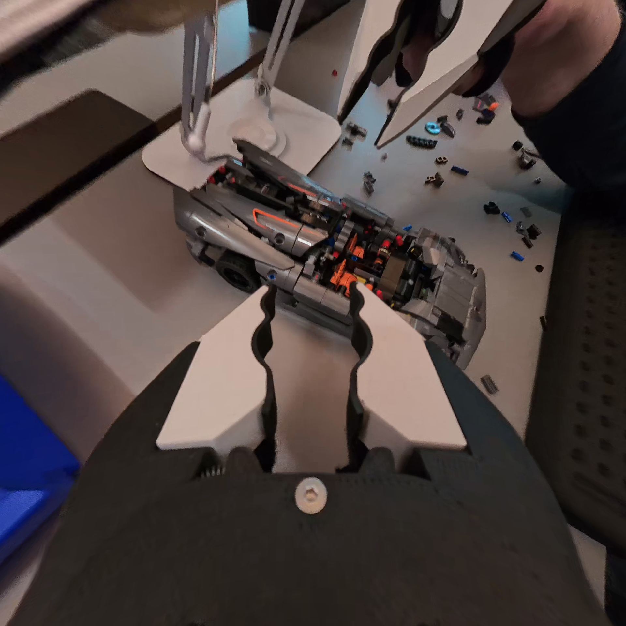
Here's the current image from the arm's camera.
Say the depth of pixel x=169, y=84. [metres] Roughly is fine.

0.36 metres

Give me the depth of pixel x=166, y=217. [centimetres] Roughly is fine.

28 centimetres

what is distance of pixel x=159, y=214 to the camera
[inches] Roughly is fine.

11 inches

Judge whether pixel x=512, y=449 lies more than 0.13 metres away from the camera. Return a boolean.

false

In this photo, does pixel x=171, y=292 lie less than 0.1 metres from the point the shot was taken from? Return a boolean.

false

